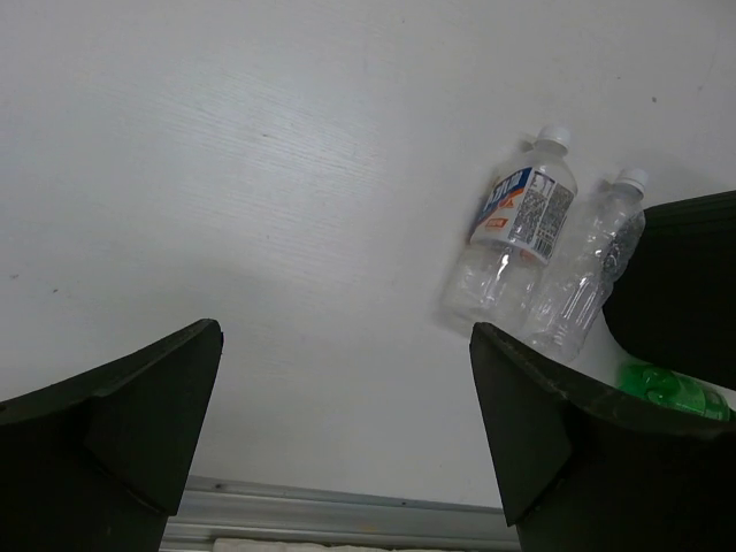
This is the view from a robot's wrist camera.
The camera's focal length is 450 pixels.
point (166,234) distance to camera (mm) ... 358
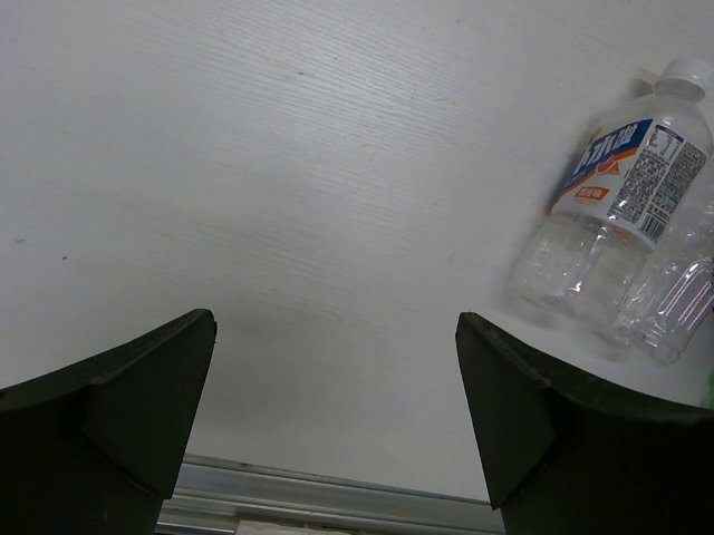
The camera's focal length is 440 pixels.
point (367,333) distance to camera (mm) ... 338
